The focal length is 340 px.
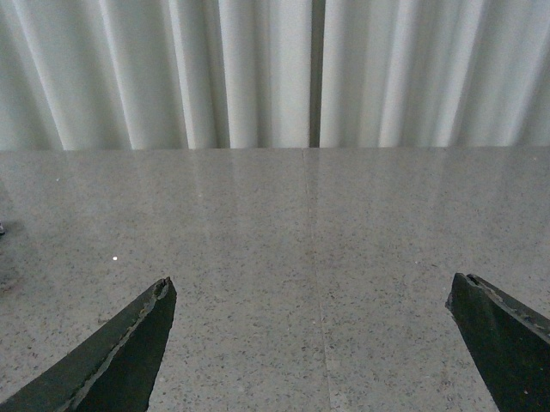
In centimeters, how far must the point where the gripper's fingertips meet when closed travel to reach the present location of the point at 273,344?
19.7

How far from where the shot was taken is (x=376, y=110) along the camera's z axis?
2.084ft

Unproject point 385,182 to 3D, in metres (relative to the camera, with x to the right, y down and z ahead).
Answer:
(0.168, -0.042, 0.524)

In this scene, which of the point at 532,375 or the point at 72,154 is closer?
the point at 532,375

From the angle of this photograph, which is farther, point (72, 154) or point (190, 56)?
point (72, 154)

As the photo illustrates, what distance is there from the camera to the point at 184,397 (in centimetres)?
24.1

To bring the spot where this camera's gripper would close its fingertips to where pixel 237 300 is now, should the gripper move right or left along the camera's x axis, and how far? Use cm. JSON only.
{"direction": "left", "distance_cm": 4.3}

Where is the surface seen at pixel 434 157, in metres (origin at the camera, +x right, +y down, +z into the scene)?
(0.285, -0.095, 0.611)

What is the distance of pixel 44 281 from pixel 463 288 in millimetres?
387

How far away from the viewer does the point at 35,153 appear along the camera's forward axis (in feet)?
2.170

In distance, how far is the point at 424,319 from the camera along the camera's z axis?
0.966ft

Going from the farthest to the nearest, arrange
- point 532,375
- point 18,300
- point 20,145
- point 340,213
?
point 20,145 > point 340,213 > point 18,300 > point 532,375

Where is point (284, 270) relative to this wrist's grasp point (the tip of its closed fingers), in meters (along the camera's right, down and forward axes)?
(0.002, 0.040, 0.252)

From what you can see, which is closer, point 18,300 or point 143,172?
point 18,300

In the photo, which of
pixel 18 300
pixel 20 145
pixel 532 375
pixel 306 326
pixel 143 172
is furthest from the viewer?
pixel 20 145

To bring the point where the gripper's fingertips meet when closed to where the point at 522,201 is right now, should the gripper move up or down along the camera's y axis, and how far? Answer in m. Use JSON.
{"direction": "up", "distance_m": 0.035}

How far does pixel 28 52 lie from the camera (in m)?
0.610

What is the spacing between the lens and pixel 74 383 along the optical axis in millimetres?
61

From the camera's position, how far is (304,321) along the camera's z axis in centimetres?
29.6

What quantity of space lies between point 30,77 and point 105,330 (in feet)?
2.503

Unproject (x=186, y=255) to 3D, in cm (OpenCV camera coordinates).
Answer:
(-9.9, 5.0, 37.9)

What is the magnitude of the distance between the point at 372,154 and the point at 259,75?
0.253 meters

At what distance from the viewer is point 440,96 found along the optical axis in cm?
62.2

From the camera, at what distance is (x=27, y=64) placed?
0.629 metres

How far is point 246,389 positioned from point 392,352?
117 mm

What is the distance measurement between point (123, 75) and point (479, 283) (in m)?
0.668

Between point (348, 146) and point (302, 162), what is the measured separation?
13.2cm
